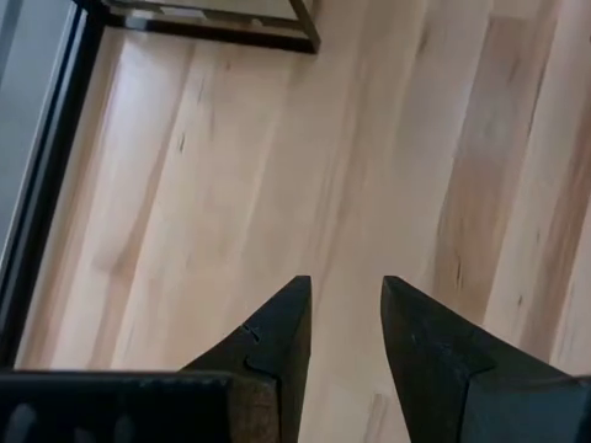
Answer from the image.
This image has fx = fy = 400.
Operator: How far back from the lens is the surface at (416, 71), in cm? Digits only.
Robot: 28.4
Operator: Relative to the camera, is the surface at (219, 330) nearer than the surface at (420, 320)? (yes/no)
Robot: no
Operator: Based on this photo, what's the distance between the surface at (319, 257) and the surface at (416, 71), in cm? Digits only.
Robot: 15.2
Operator: Can you tell me whether the surface at (361, 176) or the surface at (56, 246) is closer to the camera?
Robot: surface at (361, 176)
